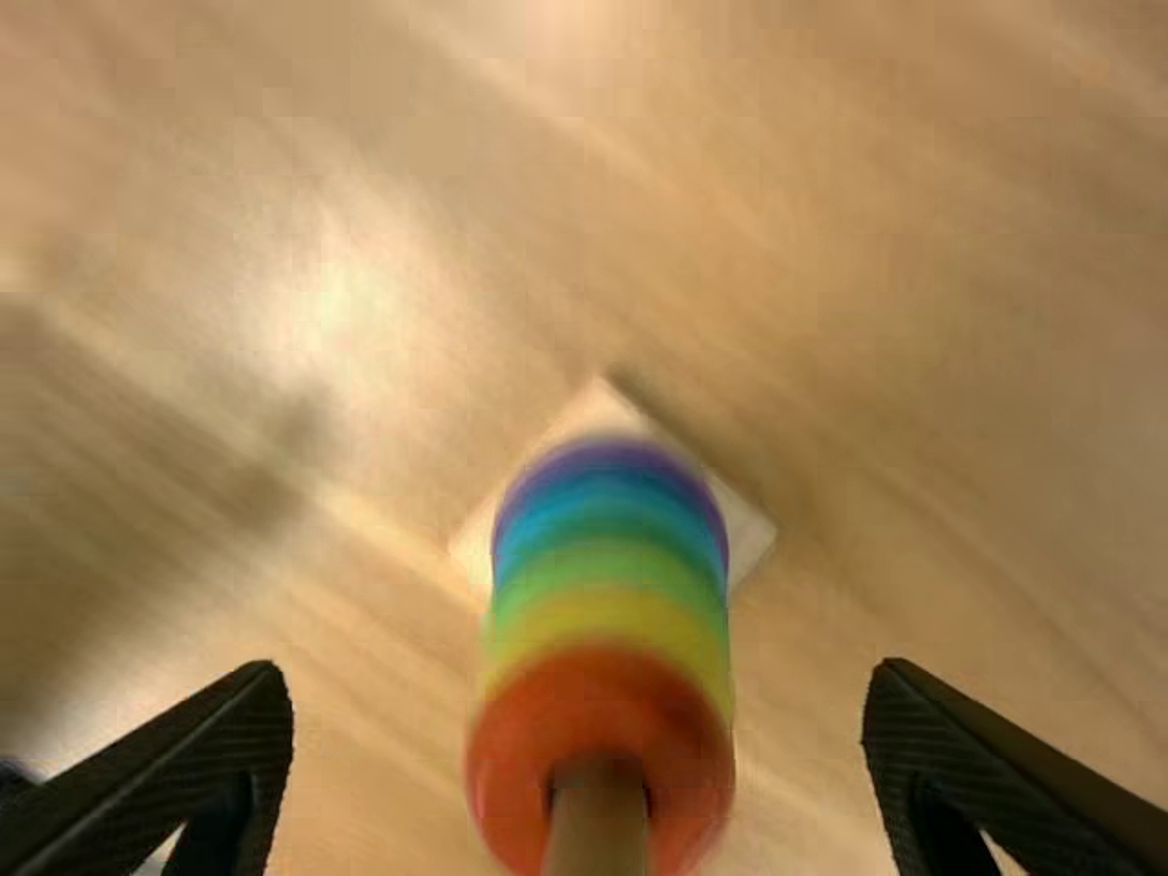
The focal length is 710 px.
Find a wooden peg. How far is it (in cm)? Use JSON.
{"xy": [599, 829], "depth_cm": 9.2}
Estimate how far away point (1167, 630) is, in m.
0.257
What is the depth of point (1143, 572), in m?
0.254
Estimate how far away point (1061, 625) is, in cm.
25.9
